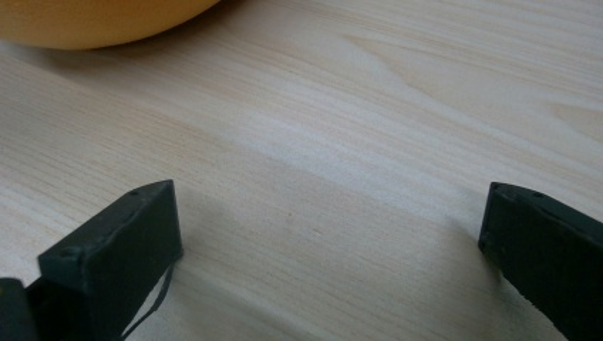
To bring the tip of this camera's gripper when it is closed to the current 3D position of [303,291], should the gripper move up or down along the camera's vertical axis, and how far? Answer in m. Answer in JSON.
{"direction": "down", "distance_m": 0.028}

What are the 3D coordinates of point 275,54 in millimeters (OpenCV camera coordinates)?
(-11, -52, 137)

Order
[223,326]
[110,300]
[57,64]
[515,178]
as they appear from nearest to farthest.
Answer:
[110,300] → [223,326] → [515,178] → [57,64]

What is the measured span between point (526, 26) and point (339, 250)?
14.2 centimetres

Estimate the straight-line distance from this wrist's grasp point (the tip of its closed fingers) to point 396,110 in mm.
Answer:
46

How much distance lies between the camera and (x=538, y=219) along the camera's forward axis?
0.227ft

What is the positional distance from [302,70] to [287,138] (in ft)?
0.12

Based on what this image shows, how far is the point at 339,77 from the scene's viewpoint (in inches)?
5.16

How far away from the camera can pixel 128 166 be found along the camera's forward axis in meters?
0.11

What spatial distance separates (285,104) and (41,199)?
93 mm

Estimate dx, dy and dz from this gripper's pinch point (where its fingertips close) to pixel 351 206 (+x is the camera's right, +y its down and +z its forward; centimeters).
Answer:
(0.9, 0.4, -0.7)

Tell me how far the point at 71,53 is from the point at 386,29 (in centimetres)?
14.4

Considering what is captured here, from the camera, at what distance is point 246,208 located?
0.10 m

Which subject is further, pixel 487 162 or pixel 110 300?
pixel 487 162

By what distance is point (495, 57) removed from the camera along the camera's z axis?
0.448 feet

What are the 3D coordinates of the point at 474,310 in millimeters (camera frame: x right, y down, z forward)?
(52, 41, 91)

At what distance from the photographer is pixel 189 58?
13.6cm

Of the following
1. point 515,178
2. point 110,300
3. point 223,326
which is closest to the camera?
point 110,300

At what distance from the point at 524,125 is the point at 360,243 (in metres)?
0.08

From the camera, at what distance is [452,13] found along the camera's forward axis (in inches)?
5.88

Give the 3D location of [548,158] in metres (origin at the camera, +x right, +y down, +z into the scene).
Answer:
(0.093, -0.005, 0.114)

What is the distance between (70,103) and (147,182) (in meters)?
0.05

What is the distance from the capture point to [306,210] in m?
0.10

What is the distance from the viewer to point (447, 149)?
0.12m

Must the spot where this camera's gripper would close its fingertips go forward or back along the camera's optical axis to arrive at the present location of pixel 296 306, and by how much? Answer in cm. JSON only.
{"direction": "back", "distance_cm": 2.1}

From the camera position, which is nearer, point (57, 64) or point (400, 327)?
point (400, 327)

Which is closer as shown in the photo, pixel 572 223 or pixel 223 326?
pixel 572 223
